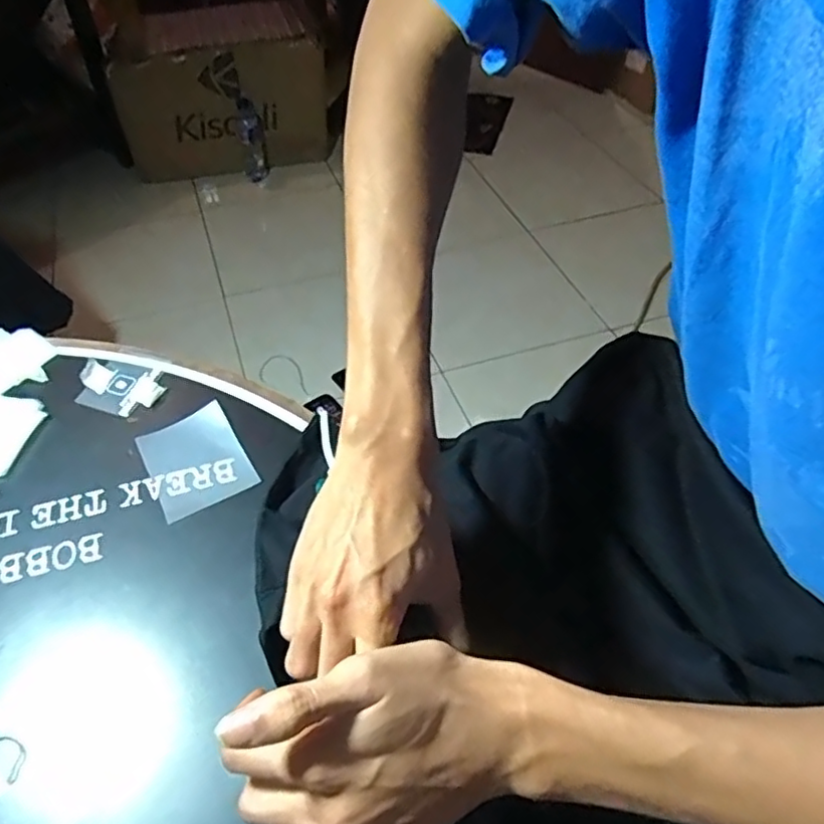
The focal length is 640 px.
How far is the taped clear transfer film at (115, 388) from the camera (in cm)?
58.6
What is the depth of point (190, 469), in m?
0.519
